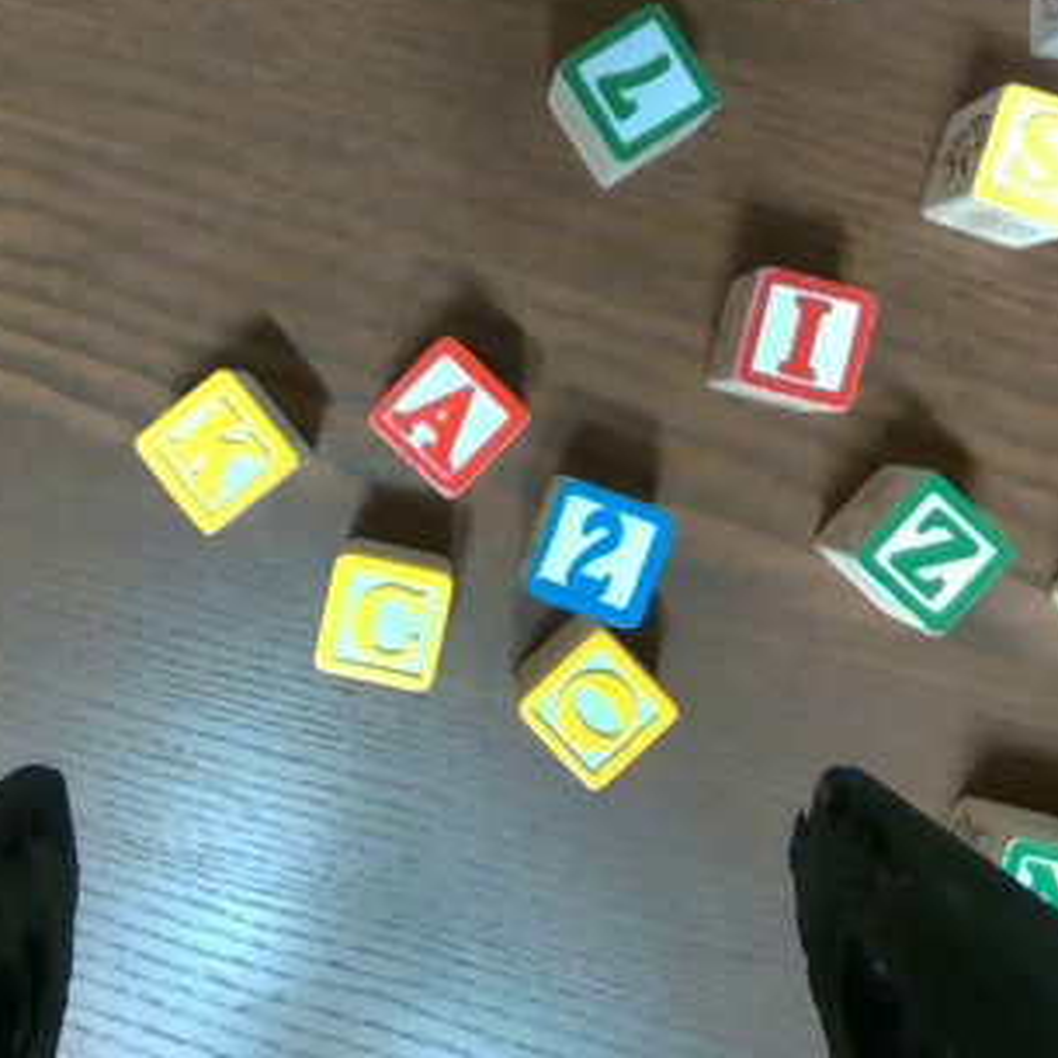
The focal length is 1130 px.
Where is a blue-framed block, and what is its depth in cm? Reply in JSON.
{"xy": [608, 594], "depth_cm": 27.6}
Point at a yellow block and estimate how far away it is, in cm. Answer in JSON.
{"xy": [223, 452], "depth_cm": 27.6}
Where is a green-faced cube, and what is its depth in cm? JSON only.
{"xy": [633, 84], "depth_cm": 27.4}
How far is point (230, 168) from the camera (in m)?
0.305
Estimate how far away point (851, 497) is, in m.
0.305
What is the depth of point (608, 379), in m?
0.306
